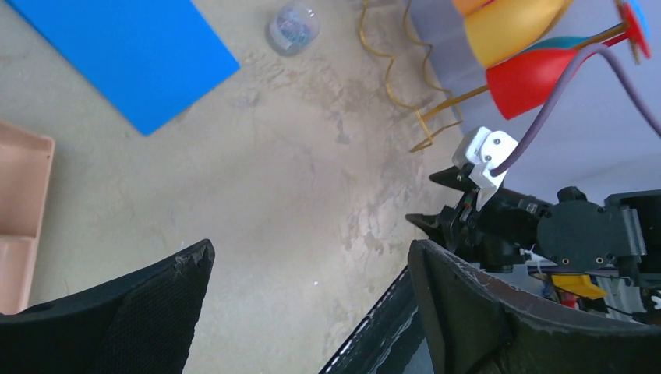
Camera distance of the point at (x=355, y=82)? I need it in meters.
About 0.581 m

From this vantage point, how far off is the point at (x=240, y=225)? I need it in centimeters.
About 40.7 cm

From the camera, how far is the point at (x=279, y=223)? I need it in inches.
About 17.4 in

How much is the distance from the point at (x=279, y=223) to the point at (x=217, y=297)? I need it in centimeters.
About 11.7 cm

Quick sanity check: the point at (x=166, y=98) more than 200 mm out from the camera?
Yes

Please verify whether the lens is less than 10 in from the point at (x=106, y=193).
No

